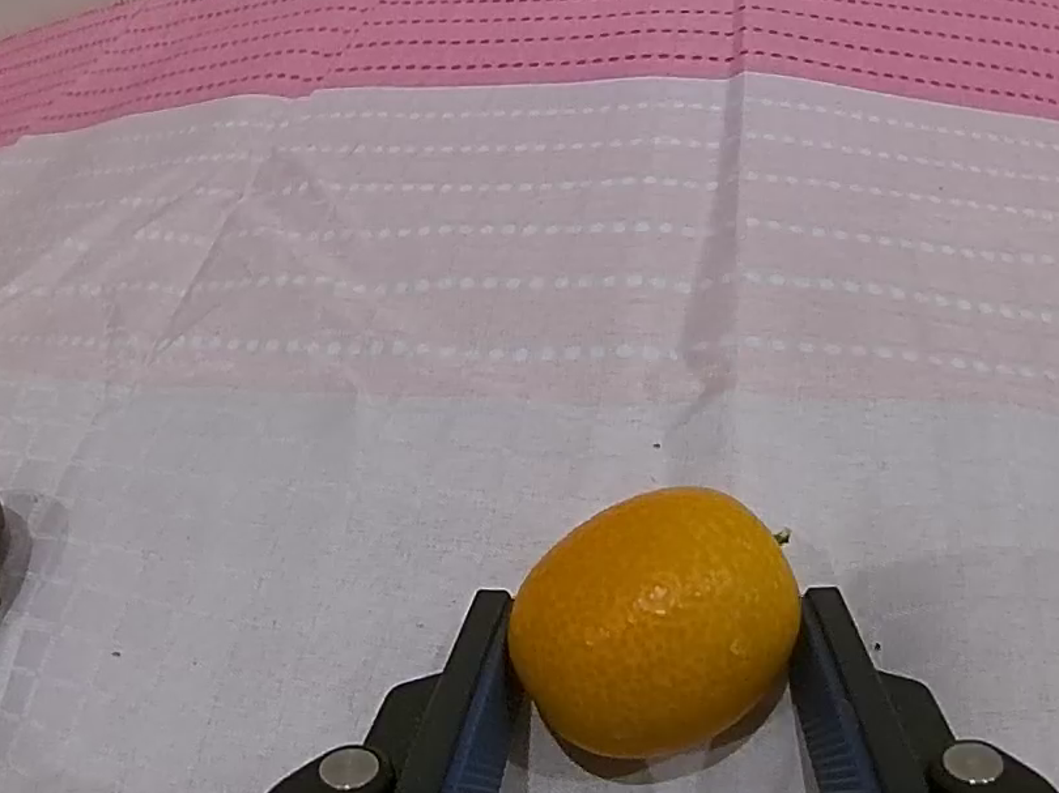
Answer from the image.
Input: Would the small orange make it through a 0.02 metres-wide passage?
Output: No.
Input: If I'm looking through this camera, how far away is the small orange (m)?
Output: 0.096
